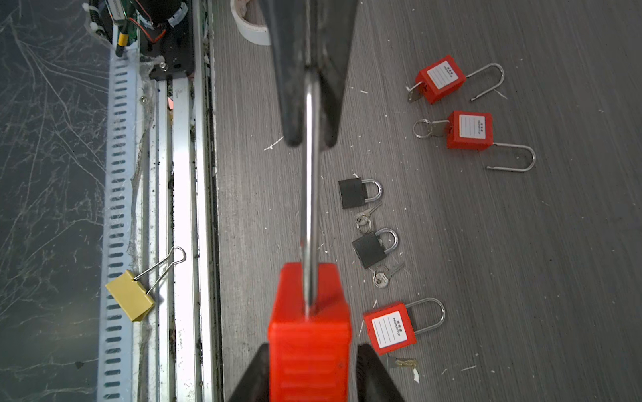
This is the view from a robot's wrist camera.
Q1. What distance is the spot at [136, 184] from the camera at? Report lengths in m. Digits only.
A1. 0.335

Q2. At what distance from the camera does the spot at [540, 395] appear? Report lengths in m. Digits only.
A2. 0.284

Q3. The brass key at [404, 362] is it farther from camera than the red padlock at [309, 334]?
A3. yep

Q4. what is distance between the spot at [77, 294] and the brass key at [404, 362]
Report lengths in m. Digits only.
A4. 0.382

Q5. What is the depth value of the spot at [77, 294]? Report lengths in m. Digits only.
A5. 0.310

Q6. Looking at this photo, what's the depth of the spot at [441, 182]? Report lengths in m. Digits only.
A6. 0.332

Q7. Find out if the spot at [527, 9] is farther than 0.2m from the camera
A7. yep

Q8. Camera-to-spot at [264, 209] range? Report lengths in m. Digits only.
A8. 0.331

